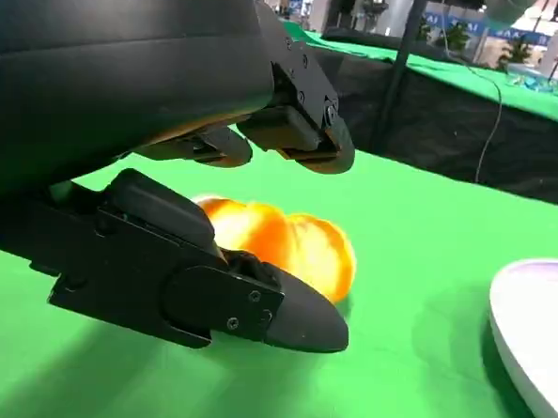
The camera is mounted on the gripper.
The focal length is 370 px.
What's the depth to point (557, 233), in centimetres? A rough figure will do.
36
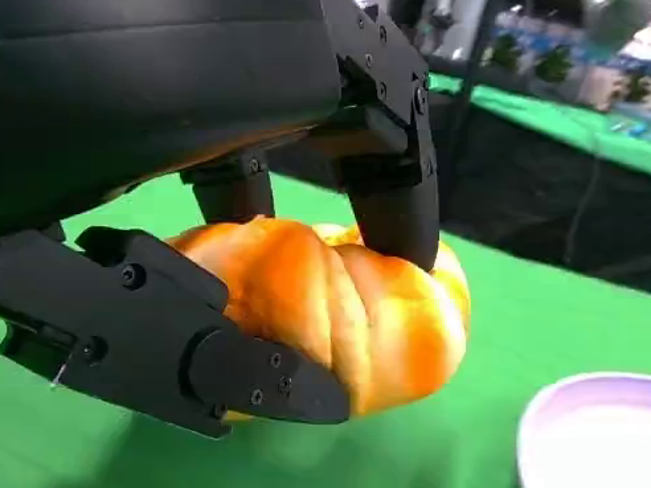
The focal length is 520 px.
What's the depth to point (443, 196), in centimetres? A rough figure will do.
89
